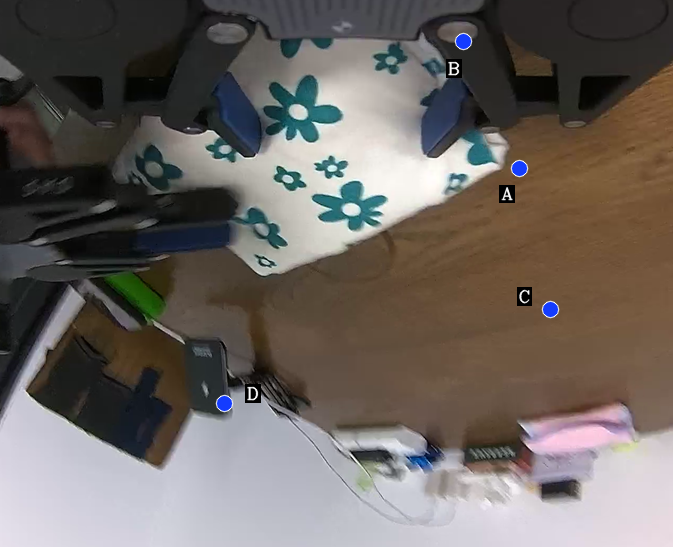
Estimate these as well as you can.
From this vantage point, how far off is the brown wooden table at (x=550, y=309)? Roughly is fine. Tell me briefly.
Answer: About 0.27 m.
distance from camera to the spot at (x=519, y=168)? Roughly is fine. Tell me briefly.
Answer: Somewhere near 0.18 m.
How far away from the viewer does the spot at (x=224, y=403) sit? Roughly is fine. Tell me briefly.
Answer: About 0.40 m from the camera.
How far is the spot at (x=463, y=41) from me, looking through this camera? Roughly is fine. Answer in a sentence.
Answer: It's roughly 0.06 m from the lens.
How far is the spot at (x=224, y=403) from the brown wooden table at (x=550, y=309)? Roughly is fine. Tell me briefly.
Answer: Around 0.33 m, point to point.
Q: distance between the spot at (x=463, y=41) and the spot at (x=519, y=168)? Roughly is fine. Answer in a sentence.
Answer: I get 0.14 m.
